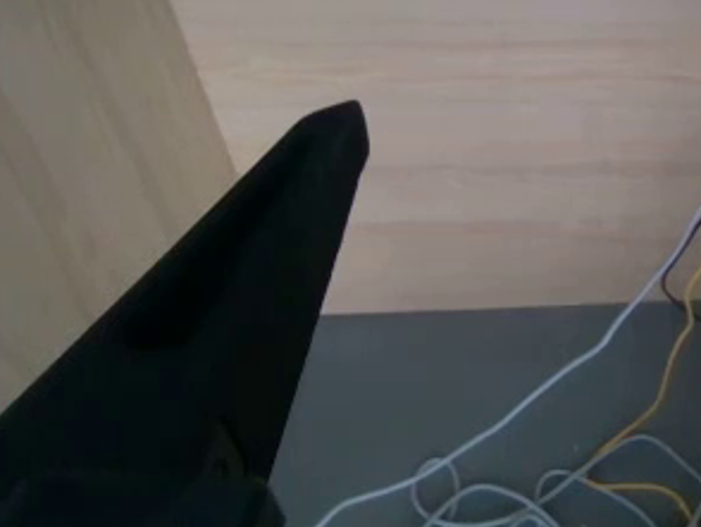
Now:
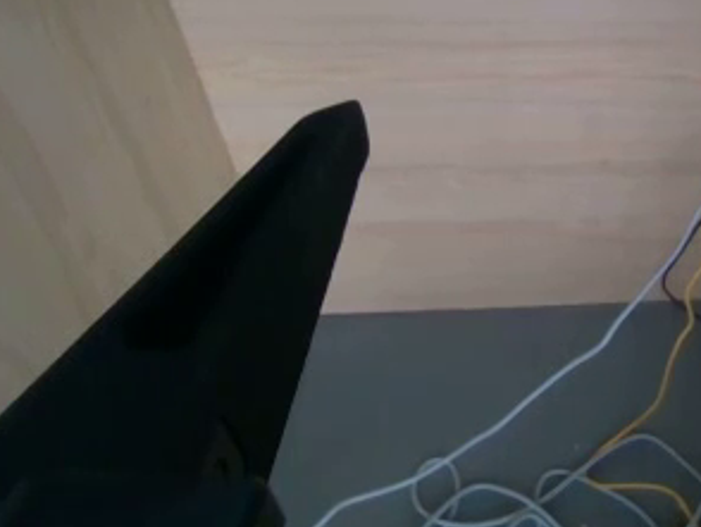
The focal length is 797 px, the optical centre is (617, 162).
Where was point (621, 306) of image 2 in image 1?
[620, 306]
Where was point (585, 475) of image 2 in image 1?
[585, 476]
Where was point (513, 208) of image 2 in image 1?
[513, 209]
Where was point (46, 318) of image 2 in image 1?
[46, 318]
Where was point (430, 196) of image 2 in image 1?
[430, 197]
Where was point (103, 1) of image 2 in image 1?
[104, 1]
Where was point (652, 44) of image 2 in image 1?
[651, 44]
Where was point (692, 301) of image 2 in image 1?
[692, 302]
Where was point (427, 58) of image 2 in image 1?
[427, 58]
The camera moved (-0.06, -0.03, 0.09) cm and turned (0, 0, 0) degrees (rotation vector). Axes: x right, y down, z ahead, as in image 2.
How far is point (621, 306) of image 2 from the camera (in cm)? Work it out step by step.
Match in image 1: (620, 306)
Lens distortion: small
Without the rotation = (620, 306) rotated by (0, 0, 0) degrees = (620, 306)
Disparity in x = 620 - 621 = -1 px, too small to triangulate
Depth ≈ 123.6 cm
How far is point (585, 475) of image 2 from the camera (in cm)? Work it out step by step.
Match in image 1: (585, 476)
Lens distortion: small
Without the rotation = (585, 476) rotated by (0, 0, 0) degrees = (585, 476)
Disparity in y = 476 - 475 = 1 px, too small to triangulate
Depth ≈ 107.5 cm
